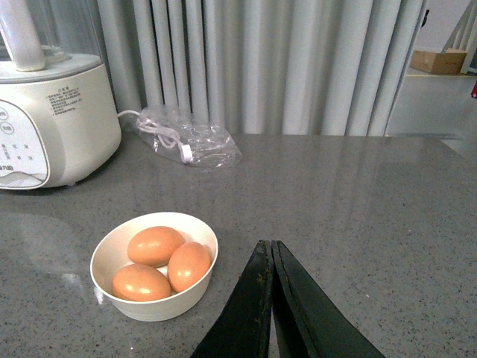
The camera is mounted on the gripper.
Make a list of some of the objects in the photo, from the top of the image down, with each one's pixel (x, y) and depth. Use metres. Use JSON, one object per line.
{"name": "white curtain", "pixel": [326, 67], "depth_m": 0.631}
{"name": "white cable in plastic bag", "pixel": [176, 134], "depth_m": 0.569}
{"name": "brown egg", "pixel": [154, 247], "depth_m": 0.300}
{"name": "white bowl", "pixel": [109, 255], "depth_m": 0.295}
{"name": "brown egg", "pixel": [191, 260], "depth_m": 0.277}
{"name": "brown egg", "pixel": [133, 282], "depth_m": 0.259}

